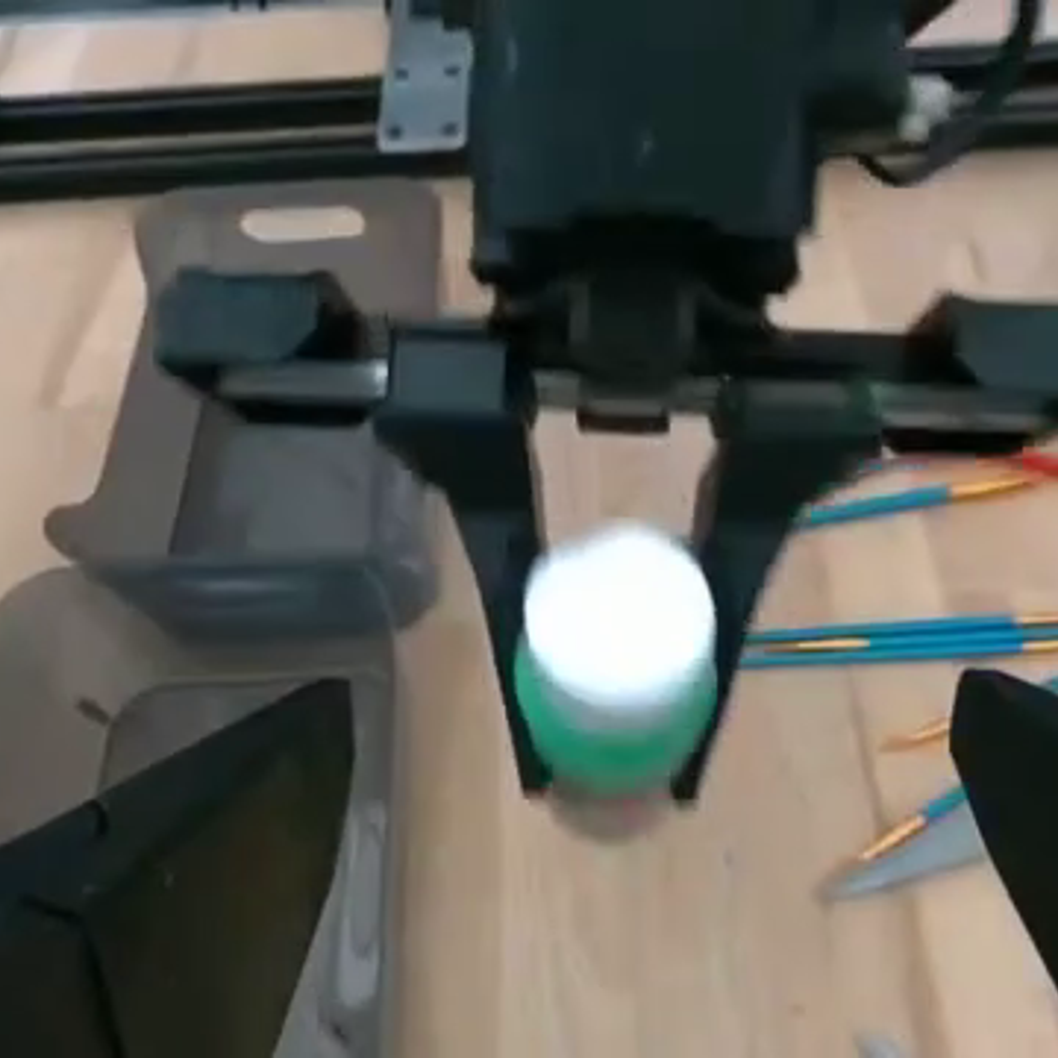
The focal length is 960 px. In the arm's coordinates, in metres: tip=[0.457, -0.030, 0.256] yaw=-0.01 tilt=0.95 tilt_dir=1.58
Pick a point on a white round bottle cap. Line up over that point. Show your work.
White round bottle cap: at (615, 662)
Where the gripper would land: (615, 1025)
Offset right in the image ≈ -0.002 m
Offset up in the image ≈ 0.025 m
Image right, in the arm's axes = (cos(yaw), sin(yaw)) = (cos(-0.01), sin(-0.01)) = (1.000, -0.010)
Image up, in the arm's axes = (-sin(yaw), cos(yaw)) = (0.010, 1.000)
Move = offset right * image right + offset up * image up = -0.002 * (1.000, -0.010) + 0.025 * (0.010, 1.000) = (-0.002, 0.025) m
Target = tip + move = (0.457, -0.030) + (-0.002, 0.025) = (0.455, -0.005) m
Distance to move = sqrt((-0.002)^2 + 0.025^2) = 0.025 m
Lined up before moving (within 0.02 m)? 0.025 >= 0.02, so no
